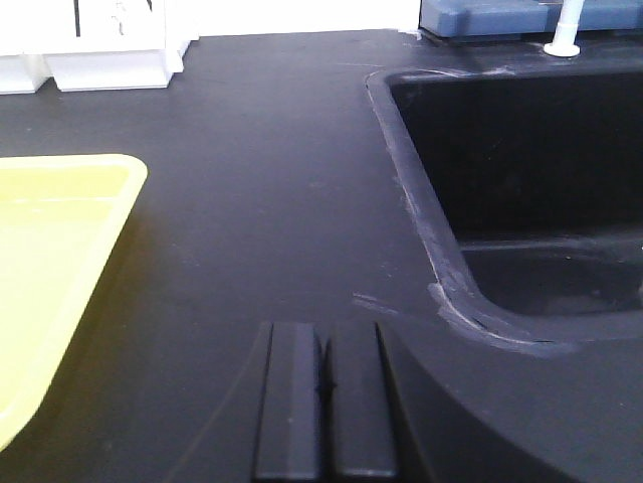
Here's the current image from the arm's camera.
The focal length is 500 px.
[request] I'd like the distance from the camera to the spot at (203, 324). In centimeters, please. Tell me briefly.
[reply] Approximately 29.9 cm.
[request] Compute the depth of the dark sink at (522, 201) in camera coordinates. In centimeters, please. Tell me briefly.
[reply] 71.6 cm or so.
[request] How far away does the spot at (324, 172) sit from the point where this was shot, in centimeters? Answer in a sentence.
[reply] I'd say 44.1 cm.
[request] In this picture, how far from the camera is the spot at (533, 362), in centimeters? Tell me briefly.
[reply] Close to 26.9 cm.
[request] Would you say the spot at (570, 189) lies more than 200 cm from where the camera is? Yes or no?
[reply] no
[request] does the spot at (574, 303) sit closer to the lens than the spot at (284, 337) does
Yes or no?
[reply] no
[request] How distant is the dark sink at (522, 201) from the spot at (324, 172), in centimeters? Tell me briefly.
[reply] roughly 39.7 cm
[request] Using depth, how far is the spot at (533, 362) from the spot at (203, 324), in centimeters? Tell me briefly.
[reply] Around 18.8 cm.
